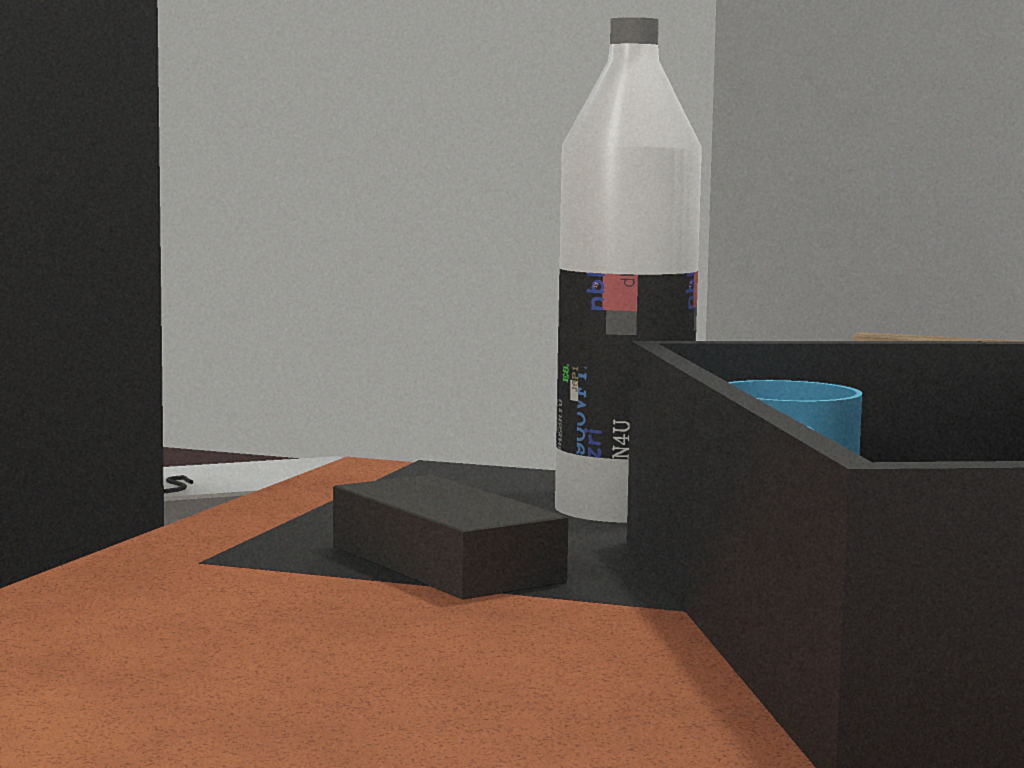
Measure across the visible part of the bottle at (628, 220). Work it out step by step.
True size ~ 31.2 cm
Edge pixels: (620, 521), (635, 17)
Apparent size = sqrt((635 - 620)**2 + (521 - 17)**2) = 504 px
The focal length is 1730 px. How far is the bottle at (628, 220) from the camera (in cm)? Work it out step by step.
Depth = focal length * true size / apparent size = 1730 * 31.2 / 504 = 107.1 cm
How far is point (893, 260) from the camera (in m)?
5.132
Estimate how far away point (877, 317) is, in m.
5.216
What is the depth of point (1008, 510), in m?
0.629
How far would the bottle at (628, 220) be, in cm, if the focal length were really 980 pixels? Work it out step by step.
Depth = focal length * true size / apparent size = 980 * 31.2 / 504 = 60.7 cm
